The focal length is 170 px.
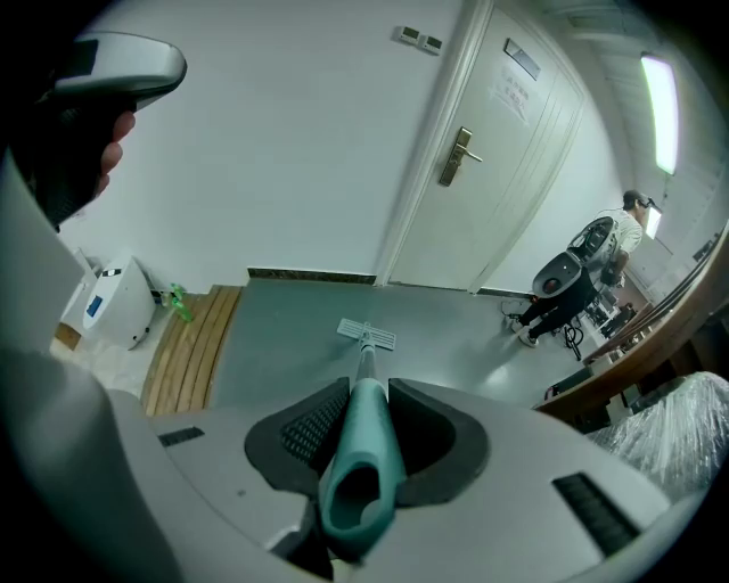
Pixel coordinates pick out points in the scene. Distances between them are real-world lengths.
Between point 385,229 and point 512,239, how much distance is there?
1.231 m

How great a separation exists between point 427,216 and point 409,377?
1.062m

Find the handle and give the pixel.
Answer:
(365,456)

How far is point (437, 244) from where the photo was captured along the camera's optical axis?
127.1 centimetres

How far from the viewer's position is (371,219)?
1.054m

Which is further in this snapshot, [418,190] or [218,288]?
[218,288]

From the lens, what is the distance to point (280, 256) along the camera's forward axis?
44.97 inches

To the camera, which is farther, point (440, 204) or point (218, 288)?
point (218, 288)

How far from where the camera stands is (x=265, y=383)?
2.531ft

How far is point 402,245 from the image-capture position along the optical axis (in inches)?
48.96

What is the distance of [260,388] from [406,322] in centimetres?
103.9

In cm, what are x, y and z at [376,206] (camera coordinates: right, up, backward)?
(5.2, 53.3, -99.3)

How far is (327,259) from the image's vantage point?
122.8cm

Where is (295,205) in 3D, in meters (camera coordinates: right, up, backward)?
(-0.425, 0.516, -0.907)

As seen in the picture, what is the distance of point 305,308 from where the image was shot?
115.6cm

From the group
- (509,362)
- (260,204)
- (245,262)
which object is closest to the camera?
(260,204)

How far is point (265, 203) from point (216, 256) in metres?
0.603

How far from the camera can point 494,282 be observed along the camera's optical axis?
1.730 metres
